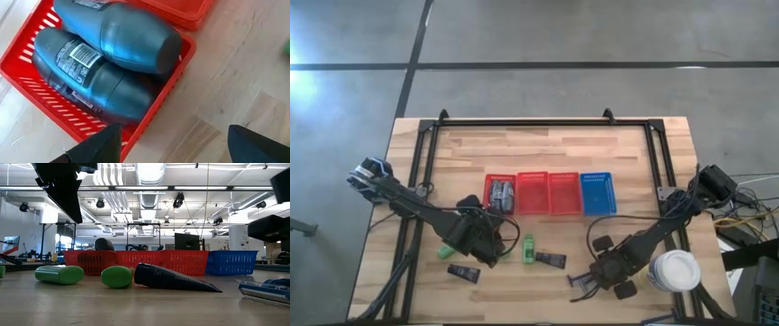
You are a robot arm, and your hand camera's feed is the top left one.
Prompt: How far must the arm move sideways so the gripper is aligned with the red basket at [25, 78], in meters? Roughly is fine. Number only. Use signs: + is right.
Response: -0.14

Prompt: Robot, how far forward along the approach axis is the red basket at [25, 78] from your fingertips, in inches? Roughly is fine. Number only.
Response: 6

